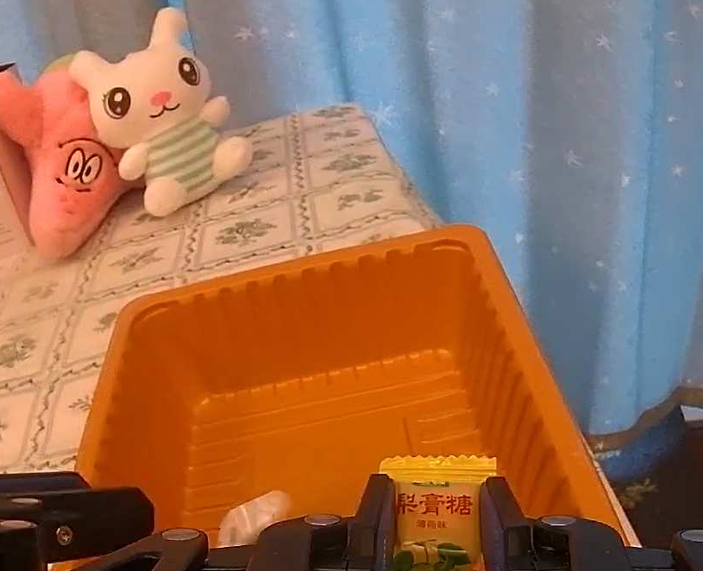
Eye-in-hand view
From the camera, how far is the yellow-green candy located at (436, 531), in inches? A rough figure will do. 5
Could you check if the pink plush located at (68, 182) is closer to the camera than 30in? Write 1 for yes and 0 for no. 1
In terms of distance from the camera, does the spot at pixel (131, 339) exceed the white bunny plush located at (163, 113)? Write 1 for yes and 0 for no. 0
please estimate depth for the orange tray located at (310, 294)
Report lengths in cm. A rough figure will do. 37
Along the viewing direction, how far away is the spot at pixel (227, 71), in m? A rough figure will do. 0.77
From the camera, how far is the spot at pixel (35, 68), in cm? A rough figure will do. 83
